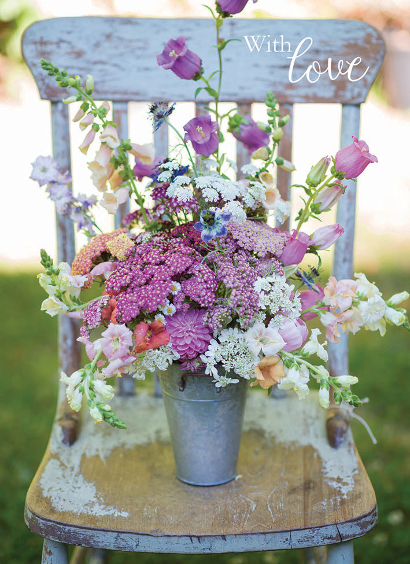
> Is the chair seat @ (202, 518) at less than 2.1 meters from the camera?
yes
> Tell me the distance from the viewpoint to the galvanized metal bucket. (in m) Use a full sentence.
From the lens, the galvanized metal bucket is about 1.11 meters away.
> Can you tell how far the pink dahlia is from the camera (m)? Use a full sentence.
The photo places the pink dahlia at a depth of 1.02 meters.
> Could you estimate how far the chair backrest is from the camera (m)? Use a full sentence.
Along the camera's viewing axis, the chair backrest is 1.29 meters out.
